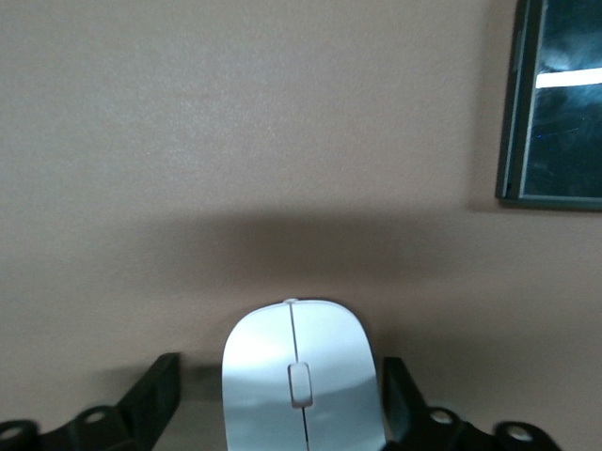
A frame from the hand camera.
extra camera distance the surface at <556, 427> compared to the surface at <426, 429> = 61mm.
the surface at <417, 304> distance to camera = 149mm.
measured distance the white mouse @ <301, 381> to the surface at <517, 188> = 109mm.
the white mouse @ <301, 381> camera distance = 135mm.
